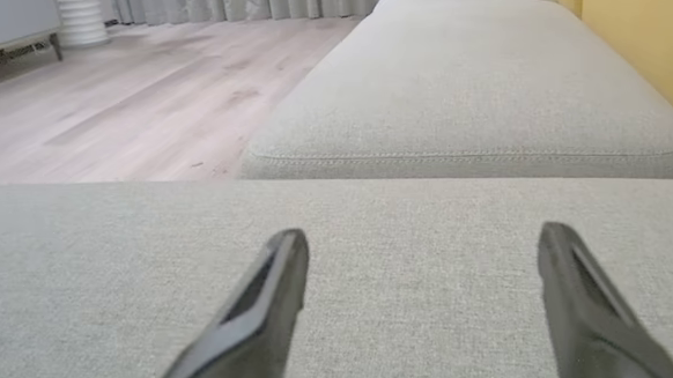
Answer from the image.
Please report the distance between the lens and pixel x=84, y=242. Answer in a sentence. In this image, the depth of pixel x=84, y=242 is roughly 41.0cm.
Between pixel x=412, y=163 and pixel x=177, y=308, how far is it? Answer in a sentence. A straight line from pixel x=177, y=308 to pixel x=412, y=163 would be 36.2cm long.
Please report how much more distance separates the camera from pixel x=66, y=44 than from pixel x=453, y=28. Answer in a sentence. The distance from the camera to pixel x=66, y=44 exceeds that to pixel x=453, y=28 by 225.0cm.
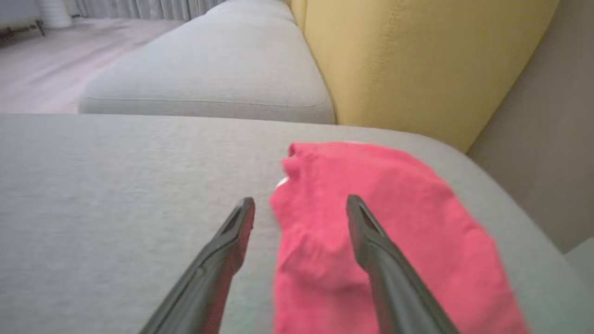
Please report the distance between the lens and pixel x=329, y=16. Answer in a sentence. In this image, the depth of pixel x=329, y=16 is roughly 68.1cm.
Between pixel x=329, y=16 and the garment @ x=408, y=232, how far is it? Answer in a sentence. A straight line from the garment @ x=408, y=232 to pixel x=329, y=16 would be 75.4cm long.
Please report how much more distance separates the camera from pixel x=335, y=99 than from pixel x=366, y=237. Answer in a sentence. The distance from the camera to pixel x=335, y=99 exceeds that to pixel x=366, y=237 by 47.9cm.
